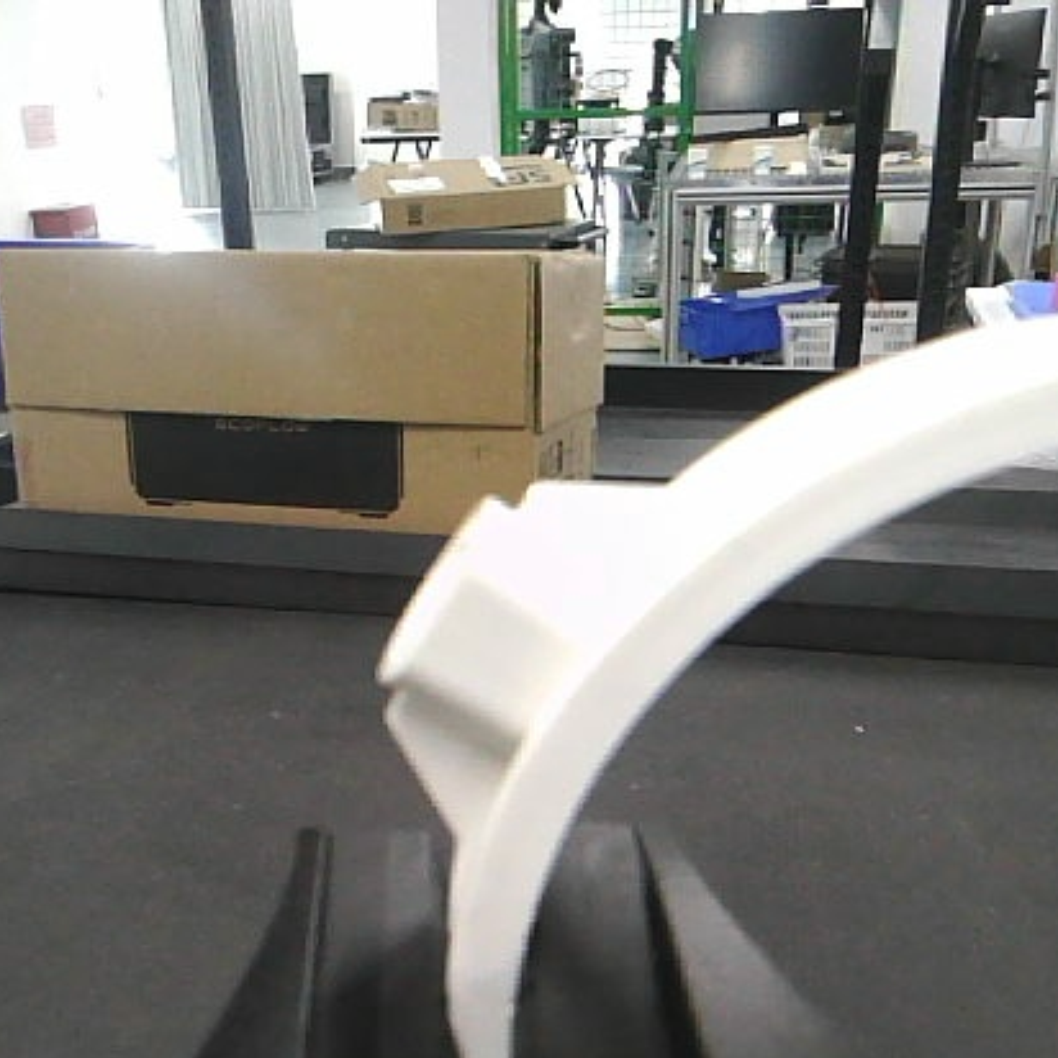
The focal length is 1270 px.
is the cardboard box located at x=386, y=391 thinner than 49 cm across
yes

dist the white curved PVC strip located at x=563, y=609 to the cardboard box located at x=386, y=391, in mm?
Estimated: 905 mm.

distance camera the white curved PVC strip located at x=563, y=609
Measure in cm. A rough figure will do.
Approximately 9 cm.

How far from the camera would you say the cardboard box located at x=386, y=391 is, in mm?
Its depth is about 980 mm.

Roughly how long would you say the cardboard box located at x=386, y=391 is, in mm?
Maybe 490 mm.

